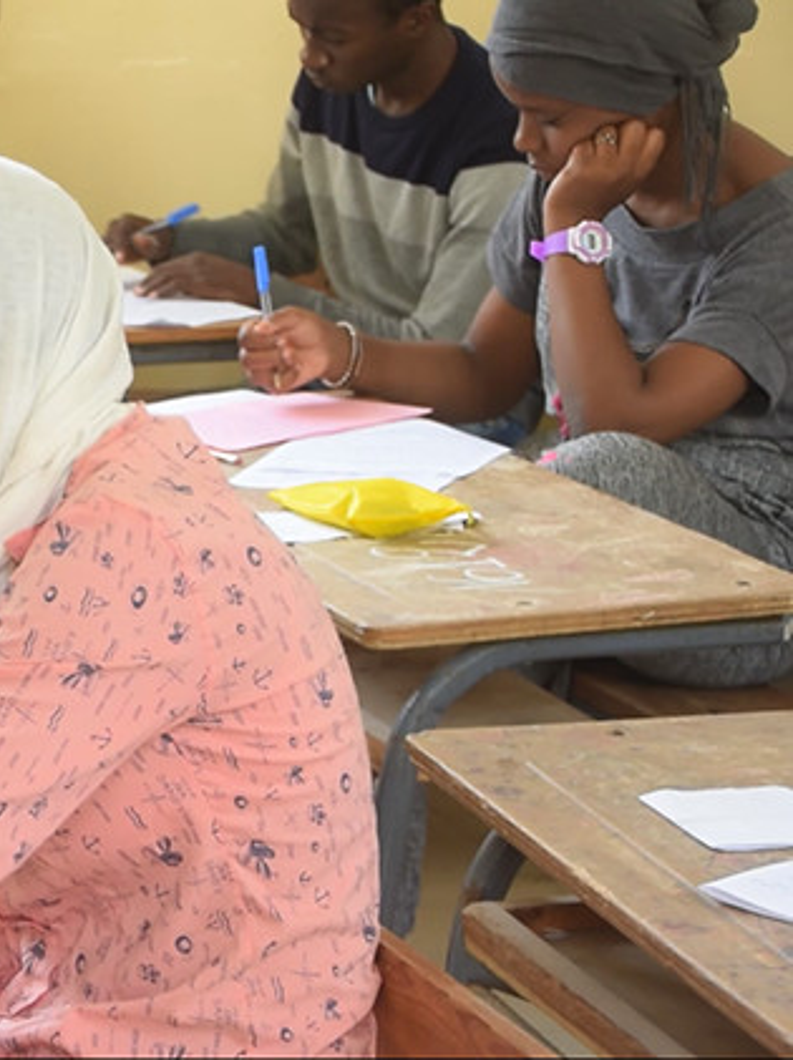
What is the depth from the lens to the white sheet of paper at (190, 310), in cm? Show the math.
Opposite edges: (123, 309), (257, 312)
Actual size across the view ≈ 21.7 cm
Apparent size = √((257 - 123)² + (312 - 309)²) = 134 px
Focal length ≈ 4550 px
Depth = focal length · actual size / apparent size = 4550 · 21.7 / 134 = 736.8 cm
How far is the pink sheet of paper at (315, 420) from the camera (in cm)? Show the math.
Opposite edges: (211, 448), (422, 408)
Actual size across the view ≈ 27.6 cm
Apparent size = √((422 - 211)² + (448 - 408)²) = 215 px
Depth = focal length · actual size / apparent size = 4550 · 27.6 / 215 = 584.1 cm
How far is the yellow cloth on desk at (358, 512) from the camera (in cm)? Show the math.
Opposite edges: (284, 509), (469, 509)
Actual size across the view ≈ 20.5 cm
Apparent size = 469 - 284 = 185 px
Depth = focal length · actual size / apparent size = 4550 · 20.5 / 185 = 504.2 cm
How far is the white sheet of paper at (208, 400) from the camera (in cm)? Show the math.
Opposite edges: (149, 411), (260, 392)
Actual size across the view ≈ 14.9 cm
Apparent size = √((260 - 149)² + (411 - 392)²) = 113 px
Depth = focal length · actual size / apparent size = 4550 · 14.9 / 113 = 600.0 cm
